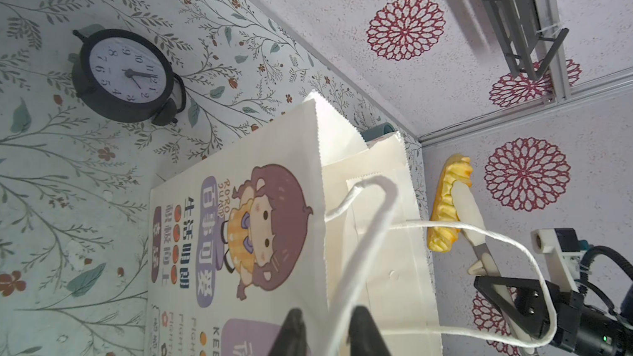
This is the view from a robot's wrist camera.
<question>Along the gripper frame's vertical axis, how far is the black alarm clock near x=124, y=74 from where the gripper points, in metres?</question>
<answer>Up by 0.032 m.</answer>
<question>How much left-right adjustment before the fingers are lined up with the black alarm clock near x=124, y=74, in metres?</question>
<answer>Left by 0.223 m.</answer>
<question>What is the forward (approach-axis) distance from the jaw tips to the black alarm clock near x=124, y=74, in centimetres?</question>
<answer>25.6 cm.</answer>
